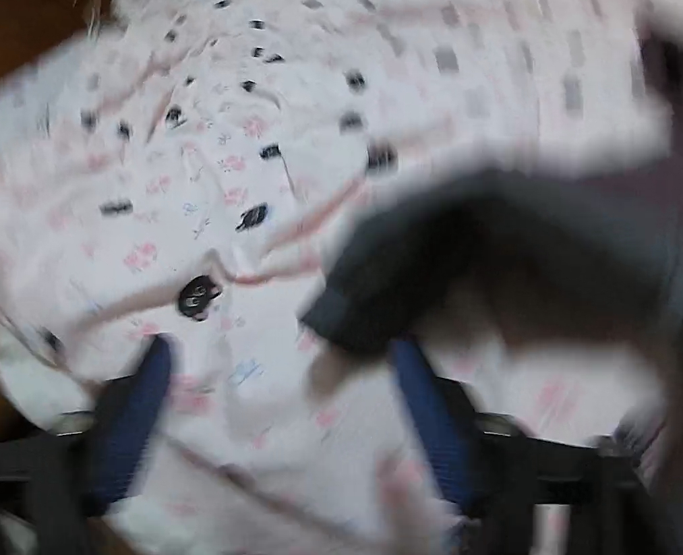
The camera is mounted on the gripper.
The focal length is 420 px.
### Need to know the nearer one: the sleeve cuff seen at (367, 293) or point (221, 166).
sleeve cuff seen at (367, 293)

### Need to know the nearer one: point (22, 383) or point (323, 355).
point (323, 355)

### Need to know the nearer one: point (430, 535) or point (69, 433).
point (69, 433)

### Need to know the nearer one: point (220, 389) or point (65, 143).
point (220, 389)

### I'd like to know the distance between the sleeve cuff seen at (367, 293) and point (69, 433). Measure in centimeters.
12.0

